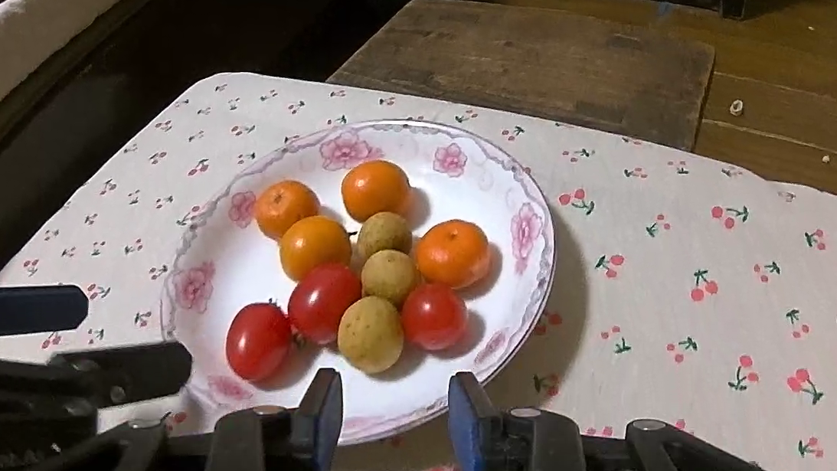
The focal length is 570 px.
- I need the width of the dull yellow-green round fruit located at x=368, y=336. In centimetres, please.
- 2.9 cm
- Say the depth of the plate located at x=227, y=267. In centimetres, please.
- 29.5 cm
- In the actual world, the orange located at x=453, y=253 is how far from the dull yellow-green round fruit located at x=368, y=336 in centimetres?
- 5.3 cm
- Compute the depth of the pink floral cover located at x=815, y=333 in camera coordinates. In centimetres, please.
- 20.7 cm
